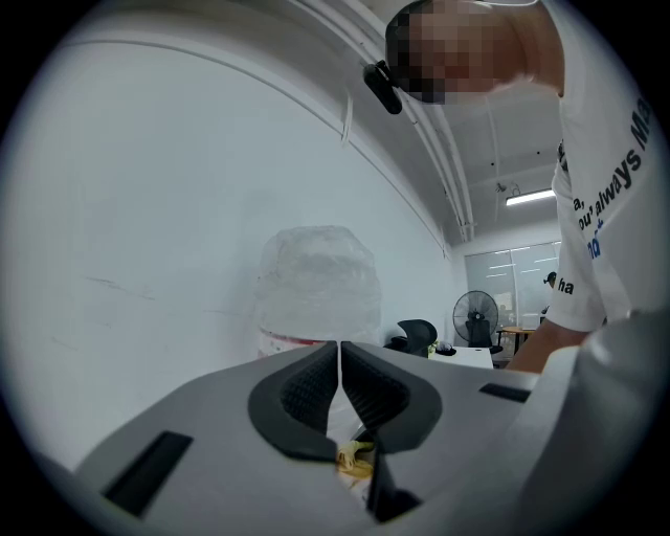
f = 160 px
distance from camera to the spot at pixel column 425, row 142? About 116.1 cm
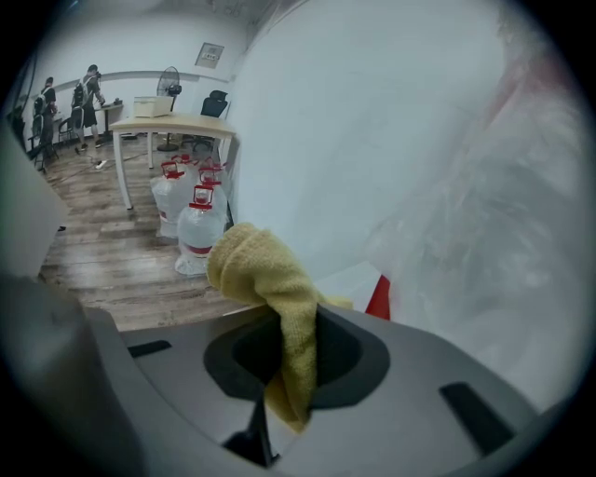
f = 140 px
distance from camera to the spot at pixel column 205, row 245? About 70.9 cm
